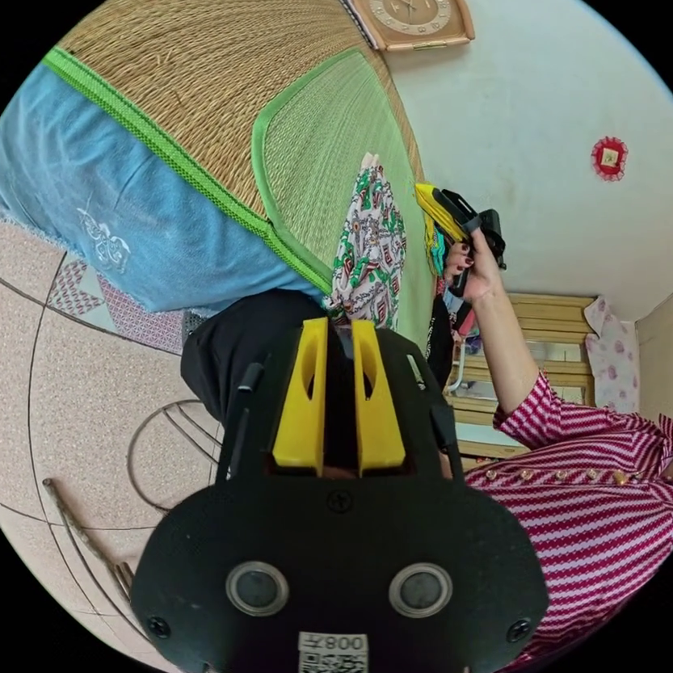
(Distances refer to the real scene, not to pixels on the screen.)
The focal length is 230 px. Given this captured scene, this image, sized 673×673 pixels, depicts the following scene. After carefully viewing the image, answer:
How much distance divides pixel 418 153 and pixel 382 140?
0.716m

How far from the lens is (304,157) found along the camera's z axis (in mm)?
238

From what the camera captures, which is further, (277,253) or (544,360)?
(544,360)

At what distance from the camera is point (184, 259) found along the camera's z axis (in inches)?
7.78

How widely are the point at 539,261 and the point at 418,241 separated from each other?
143.6cm

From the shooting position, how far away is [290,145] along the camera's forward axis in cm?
21.2

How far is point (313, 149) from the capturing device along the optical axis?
10.16 inches

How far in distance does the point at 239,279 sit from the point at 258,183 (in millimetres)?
110

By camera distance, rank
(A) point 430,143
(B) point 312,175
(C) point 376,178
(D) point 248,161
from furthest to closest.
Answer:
(A) point 430,143
(C) point 376,178
(B) point 312,175
(D) point 248,161

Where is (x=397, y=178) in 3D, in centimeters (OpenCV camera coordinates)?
(20.4, -53.5, 63.6)

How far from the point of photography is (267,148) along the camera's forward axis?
0.600 ft

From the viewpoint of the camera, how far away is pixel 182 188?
0.134 metres

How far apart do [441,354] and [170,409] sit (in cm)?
150.2

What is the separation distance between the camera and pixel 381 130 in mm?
502

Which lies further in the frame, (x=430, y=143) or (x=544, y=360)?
(x=544, y=360)

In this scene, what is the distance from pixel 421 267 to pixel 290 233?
38.04 inches

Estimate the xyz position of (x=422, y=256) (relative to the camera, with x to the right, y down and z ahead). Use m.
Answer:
(0.453, -0.418, 1.087)

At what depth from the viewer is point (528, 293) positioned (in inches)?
71.36

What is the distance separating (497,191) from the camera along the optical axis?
102.1 centimetres

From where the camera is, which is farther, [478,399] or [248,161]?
[478,399]

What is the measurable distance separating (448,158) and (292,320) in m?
1.382

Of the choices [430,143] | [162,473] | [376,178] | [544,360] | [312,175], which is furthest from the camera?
[544,360]

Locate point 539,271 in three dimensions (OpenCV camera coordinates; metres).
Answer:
(1.854, -0.579, 1.504)
